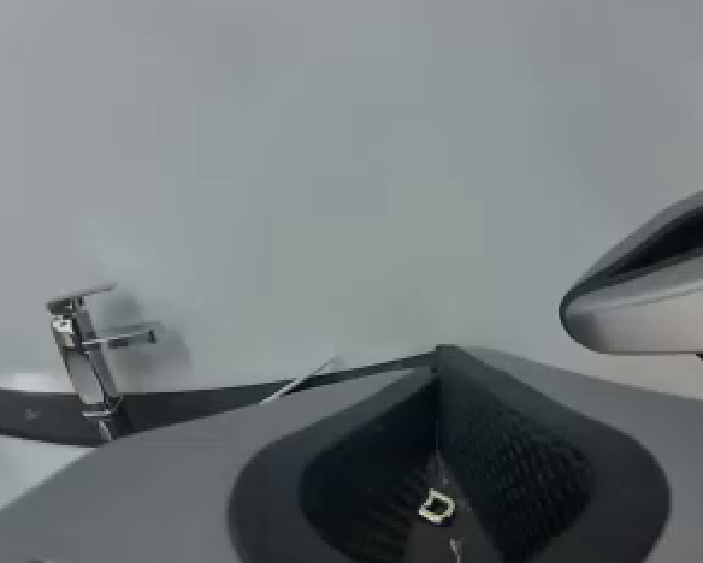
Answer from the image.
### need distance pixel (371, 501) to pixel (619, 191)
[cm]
around 54.8 centimetres

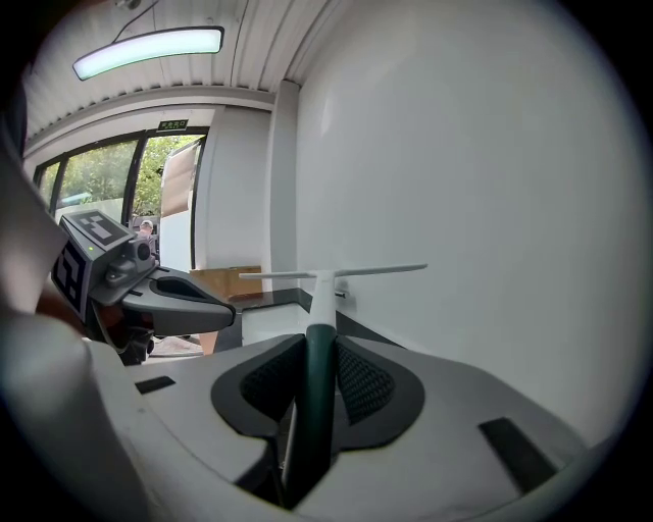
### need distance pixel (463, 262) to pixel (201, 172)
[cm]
around 180.0 centimetres

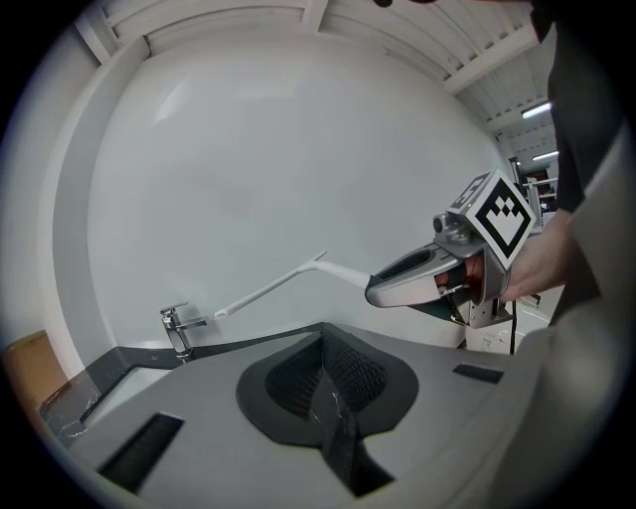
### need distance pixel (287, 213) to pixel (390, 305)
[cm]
around 41.7 centimetres

